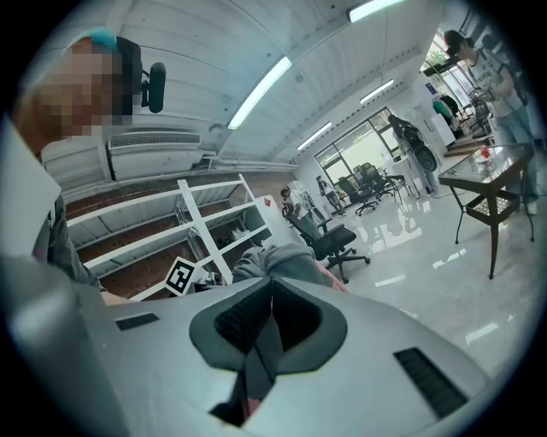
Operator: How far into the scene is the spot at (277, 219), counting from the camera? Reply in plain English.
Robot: 2.13 m or so.
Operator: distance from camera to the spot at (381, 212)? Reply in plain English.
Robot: It's 2.09 m away.
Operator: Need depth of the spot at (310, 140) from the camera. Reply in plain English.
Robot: The depth is 2.79 m.
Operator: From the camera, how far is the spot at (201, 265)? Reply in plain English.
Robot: I'd estimate 1.10 m.
